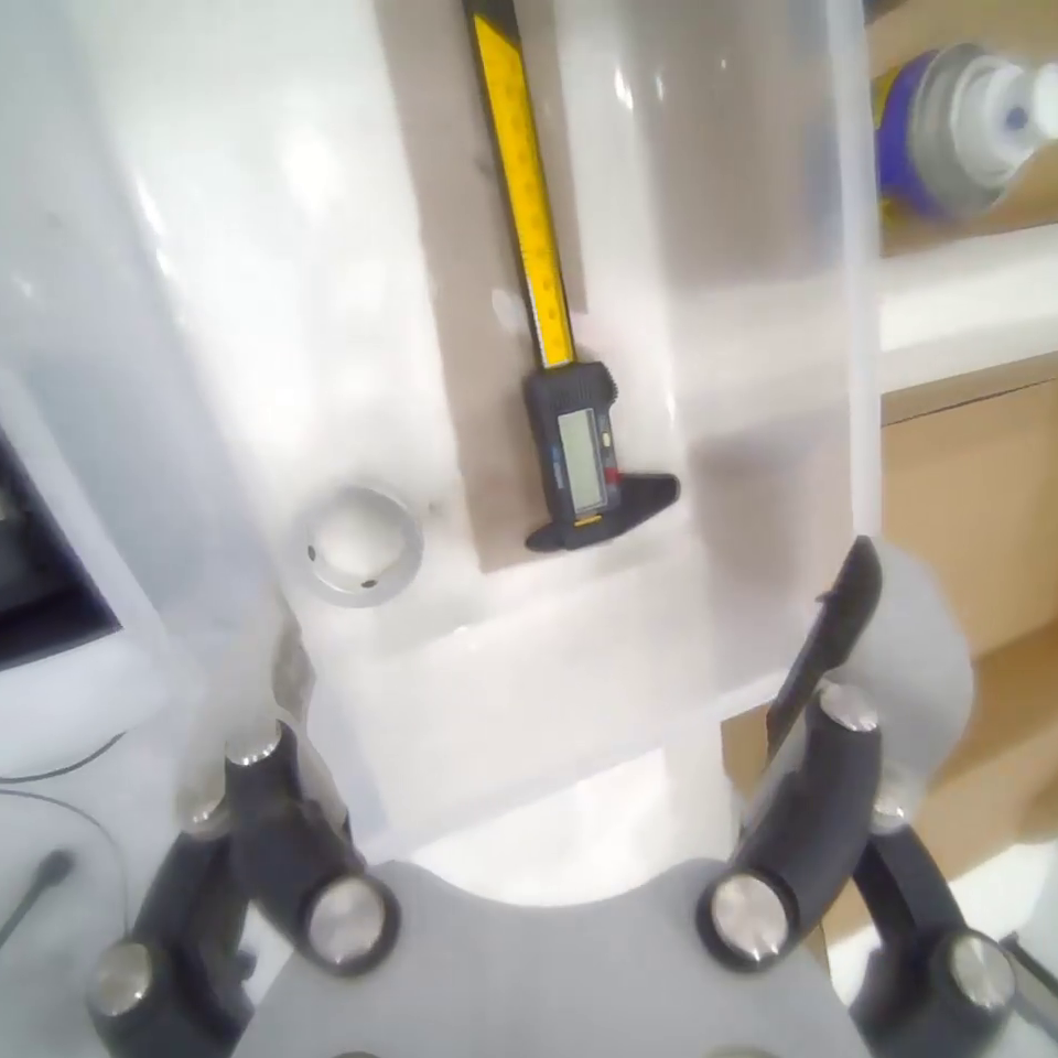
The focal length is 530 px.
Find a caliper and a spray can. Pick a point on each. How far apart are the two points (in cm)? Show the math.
Caliper: pixel (560, 364), depth ≈ 20.1 cm
Spray can: pixel (962, 130), depth ≈ 11.7 cm
Offset in the image plane ≈ 10.3 cm
Depth offset = 20.1 - 11.7 = 8.4 cm
Total distance = √(offset in the image plane² + depth offset²) = √(10.3² + 8.4²) = 13.3 cm
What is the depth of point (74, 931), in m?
1.01
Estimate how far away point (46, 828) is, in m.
0.91
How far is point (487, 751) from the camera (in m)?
0.27
